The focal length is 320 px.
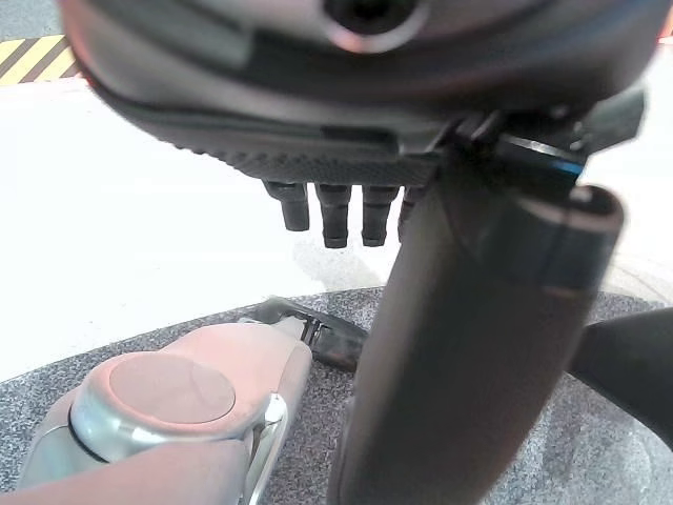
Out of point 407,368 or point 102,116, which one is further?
point 102,116

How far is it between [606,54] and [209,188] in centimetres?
51.8

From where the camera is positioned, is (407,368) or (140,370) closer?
(407,368)

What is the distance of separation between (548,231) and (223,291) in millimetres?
491

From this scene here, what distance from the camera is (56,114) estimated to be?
46.9 cm

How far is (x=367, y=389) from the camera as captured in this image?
73 mm

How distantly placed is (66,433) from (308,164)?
0.542 ft

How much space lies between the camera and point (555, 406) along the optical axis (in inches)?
20.87

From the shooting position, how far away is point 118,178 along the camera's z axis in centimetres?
47.4

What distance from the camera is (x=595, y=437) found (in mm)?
534

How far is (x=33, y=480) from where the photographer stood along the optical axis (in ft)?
0.421

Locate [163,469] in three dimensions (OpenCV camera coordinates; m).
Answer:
(-0.077, 0.084, 0.129)

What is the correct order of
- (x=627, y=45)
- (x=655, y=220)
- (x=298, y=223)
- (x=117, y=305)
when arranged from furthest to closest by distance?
(x=655, y=220)
(x=117, y=305)
(x=298, y=223)
(x=627, y=45)

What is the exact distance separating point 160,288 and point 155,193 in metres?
0.143

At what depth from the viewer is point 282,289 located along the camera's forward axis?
19.37 inches

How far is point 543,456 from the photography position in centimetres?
51.5

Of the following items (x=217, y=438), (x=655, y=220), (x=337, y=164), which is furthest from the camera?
(x=655, y=220)

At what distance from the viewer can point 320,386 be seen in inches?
19.07

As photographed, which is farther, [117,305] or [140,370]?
[117,305]

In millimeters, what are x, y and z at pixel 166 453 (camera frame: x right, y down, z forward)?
(-80, 82, 138)

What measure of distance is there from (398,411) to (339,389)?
0.452m

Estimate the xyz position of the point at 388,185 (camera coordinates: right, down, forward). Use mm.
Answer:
(10, -21, 88)

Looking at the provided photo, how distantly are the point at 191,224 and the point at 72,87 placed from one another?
0.272 m
